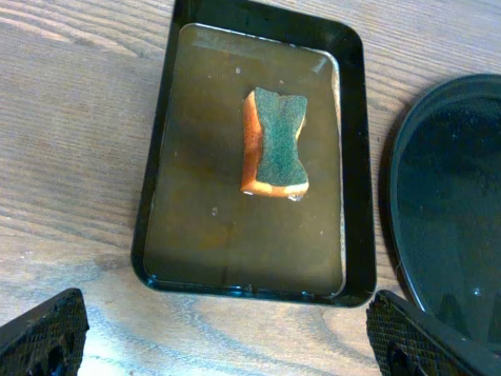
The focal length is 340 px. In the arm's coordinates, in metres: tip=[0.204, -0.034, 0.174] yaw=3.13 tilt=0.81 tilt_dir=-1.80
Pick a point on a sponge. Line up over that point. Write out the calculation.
Sponge: at (273, 170)
Spot straight below the gripper: (173, 304)
Error right in the picture ≈ 0.072 m
Error up in the picture ≈ 0.106 m
Picture right, in the arm's axes = (cos(yaw), sin(yaw)) = (cos(3.13), sin(3.13)) = (-1.000, 0.012)
Picture up, in the arm's axes = (-sin(yaw), cos(yaw)) = (-0.012, -1.000)
Move = error right × picture right + error up × picture up = 0.072 × (-1.000, 0.012) + 0.106 × (-0.012, -1.000) = (-0.073, -0.105) m
Goal = tip + move = (0.204, -0.034) + (-0.073, -0.105) = (0.131, -0.139) m
Length of the move = √((-0.073)² + (-0.105)²) = 0.128 m
Lined up already (within 0.02 m)? 0.128 ≥ 0.02, so no
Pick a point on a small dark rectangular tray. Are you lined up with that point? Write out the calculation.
Small dark rectangular tray: at (226, 13)
Spot straight below the gripper: (173, 304)
Error right in the picture ≈ 0.032 m
Error up in the picture ≈ 0.267 m
Picture right, in the arm's axes = (cos(yaw), sin(yaw)) = (cos(3.13), sin(3.13)) = (-1.000, 0.012)
Picture up, in the arm's axes = (-sin(yaw), cos(yaw)) = (-0.012, -1.000)
Move = error right × picture right + error up × picture up = 0.032 × (-1.000, 0.012) + 0.267 × (-0.012, -1.000) = (-0.035, -0.267) m
Goal = tip + move = (0.204, -0.034) + (-0.035, -0.267) = (0.169, -0.301) m
Length of the move = √((-0.035)² + (-0.267)²) = 0.269 m
Lined up (within 0.02 m)? 0.269 ≥ 0.02, so no
